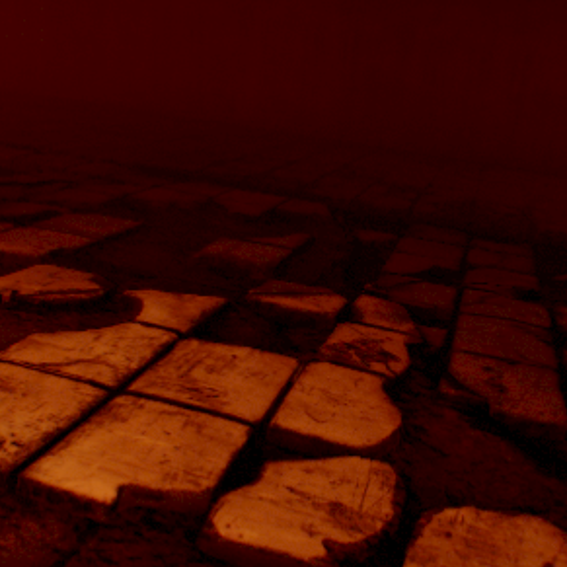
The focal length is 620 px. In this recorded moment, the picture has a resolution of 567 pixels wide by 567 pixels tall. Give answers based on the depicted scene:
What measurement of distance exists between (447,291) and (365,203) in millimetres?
2080

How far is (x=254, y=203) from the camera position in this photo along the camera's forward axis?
18.3ft

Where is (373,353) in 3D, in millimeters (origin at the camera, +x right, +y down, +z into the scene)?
(417, 325, 2798)

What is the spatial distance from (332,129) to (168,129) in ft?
8.96

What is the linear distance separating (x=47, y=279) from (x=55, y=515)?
5.72 ft

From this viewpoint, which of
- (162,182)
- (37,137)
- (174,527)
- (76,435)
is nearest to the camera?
(174,527)

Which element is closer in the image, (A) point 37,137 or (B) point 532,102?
(A) point 37,137

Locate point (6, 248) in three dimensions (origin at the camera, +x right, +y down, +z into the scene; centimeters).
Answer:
(-157, -19, 379)

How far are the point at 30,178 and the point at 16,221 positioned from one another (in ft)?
3.82

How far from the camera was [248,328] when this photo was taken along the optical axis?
3.19m

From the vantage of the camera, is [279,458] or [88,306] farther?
[88,306]

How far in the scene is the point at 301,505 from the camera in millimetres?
1821

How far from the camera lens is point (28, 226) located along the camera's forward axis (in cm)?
426

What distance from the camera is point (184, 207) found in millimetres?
5371

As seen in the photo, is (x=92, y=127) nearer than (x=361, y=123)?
Yes

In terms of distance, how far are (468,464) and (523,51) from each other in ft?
28.5

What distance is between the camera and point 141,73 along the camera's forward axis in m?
11.4

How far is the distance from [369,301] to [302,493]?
70.2 inches

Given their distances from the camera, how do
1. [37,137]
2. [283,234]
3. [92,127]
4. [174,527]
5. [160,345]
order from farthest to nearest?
[92,127], [37,137], [283,234], [160,345], [174,527]

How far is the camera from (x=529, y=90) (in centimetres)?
937

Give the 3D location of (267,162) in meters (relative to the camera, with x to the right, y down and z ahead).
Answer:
(-0.15, -1.41, 7.52)

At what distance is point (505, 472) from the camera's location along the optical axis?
2146 millimetres

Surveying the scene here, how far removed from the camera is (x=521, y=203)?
264 inches
